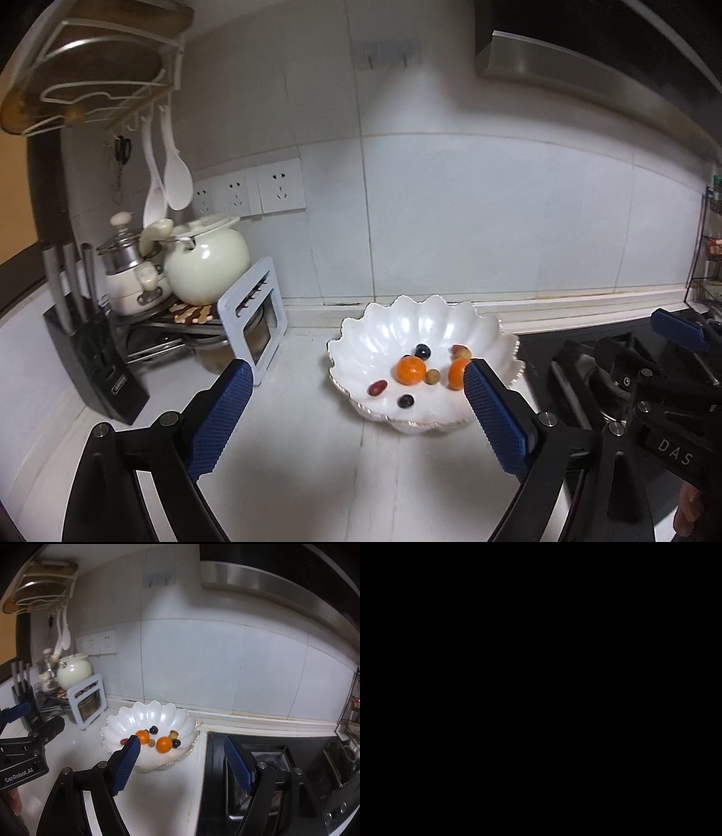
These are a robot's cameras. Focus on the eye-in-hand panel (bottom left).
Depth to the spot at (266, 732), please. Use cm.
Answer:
45.7 cm or so.
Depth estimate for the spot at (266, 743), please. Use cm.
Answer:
The depth is 39.1 cm.
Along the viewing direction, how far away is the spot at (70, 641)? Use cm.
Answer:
That's 35.9 cm.
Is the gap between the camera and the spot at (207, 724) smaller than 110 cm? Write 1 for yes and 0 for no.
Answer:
1
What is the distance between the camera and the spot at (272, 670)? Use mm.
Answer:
That's 389 mm.
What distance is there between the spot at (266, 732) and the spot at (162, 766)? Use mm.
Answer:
They're about 418 mm apart.
